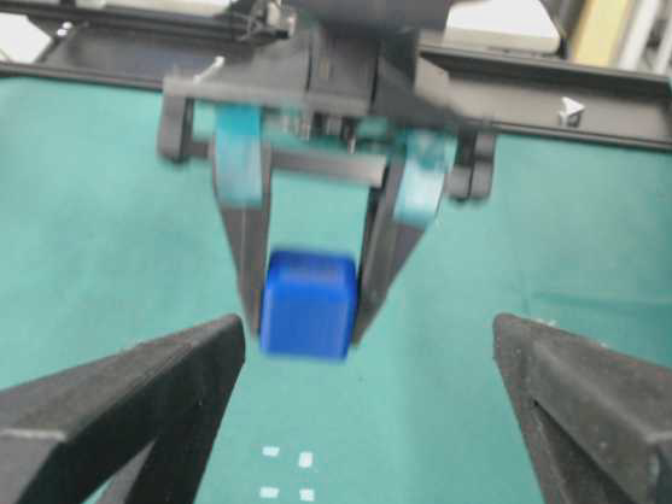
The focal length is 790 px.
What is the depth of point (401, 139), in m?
0.284
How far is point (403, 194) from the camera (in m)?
0.283
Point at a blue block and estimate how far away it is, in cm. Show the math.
Pixel: (309, 294)
Edges: (305, 355), (313, 254)
Span in the image = sqrt((313 - 305)^2 + (355 - 254)^2) = 101 px
Physical span: about 3.7 cm
Distance from the camera = focal length * physical span / span in the image = 790 * 3.7 / 101 = 28.9 cm
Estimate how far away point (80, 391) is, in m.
0.103
